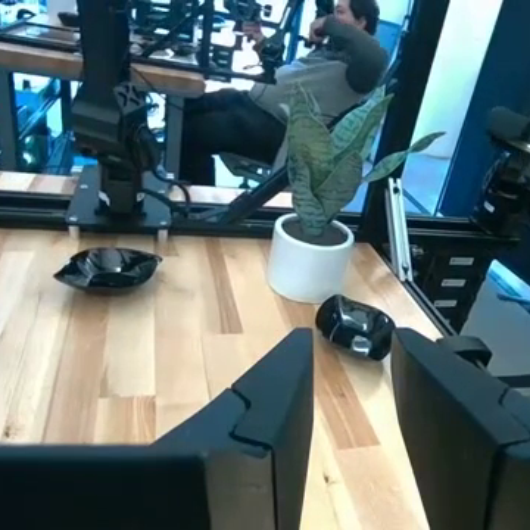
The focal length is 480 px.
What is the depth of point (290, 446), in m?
0.070
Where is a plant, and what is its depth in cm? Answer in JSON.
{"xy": [327, 155], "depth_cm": 49.3}
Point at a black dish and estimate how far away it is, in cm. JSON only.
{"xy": [108, 271], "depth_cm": 48.9}
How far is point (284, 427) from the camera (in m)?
0.064
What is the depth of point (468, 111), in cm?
319.0
